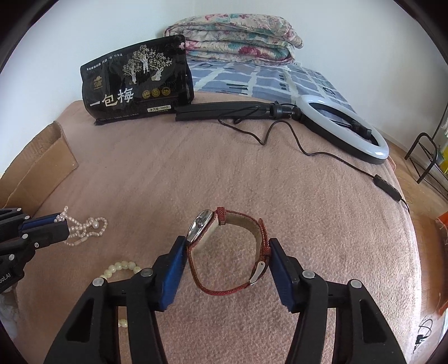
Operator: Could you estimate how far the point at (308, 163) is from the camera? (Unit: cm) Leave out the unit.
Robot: 21.8
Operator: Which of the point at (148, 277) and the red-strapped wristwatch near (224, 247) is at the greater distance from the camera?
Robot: red-strapped wristwatch near (224, 247)
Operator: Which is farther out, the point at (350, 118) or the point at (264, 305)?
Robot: point at (350, 118)
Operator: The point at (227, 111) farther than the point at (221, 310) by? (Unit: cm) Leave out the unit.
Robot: 14.9
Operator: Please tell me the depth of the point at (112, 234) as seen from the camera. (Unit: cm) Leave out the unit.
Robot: 14.3
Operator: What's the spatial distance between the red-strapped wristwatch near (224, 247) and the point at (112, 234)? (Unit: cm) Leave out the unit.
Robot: 11.3
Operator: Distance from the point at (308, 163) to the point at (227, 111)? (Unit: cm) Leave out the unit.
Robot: 15.2
